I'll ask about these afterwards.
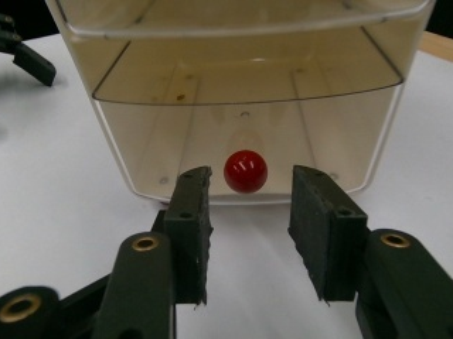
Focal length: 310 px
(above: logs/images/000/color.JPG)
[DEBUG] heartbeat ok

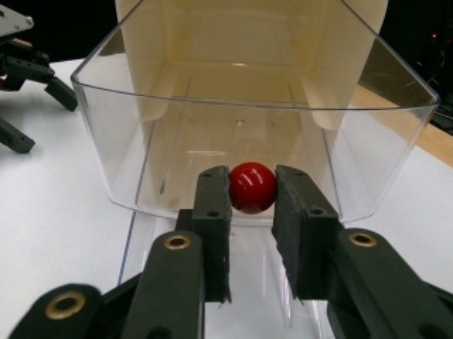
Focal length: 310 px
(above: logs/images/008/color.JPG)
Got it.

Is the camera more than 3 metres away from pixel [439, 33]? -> Nope
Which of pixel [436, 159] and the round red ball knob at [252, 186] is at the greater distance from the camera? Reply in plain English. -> The farther one is pixel [436, 159].
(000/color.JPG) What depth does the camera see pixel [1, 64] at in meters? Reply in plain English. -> Looks like 0.365 metres.
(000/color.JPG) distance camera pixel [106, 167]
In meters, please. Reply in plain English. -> I'd say 0.219 metres.
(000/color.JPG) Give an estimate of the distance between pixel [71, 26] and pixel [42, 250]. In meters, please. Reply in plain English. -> Roughly 0.125 metres in a straight line.
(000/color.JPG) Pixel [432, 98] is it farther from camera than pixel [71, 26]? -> Yep
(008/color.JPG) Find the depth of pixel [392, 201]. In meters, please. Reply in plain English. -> Approximately 0.298 metres.
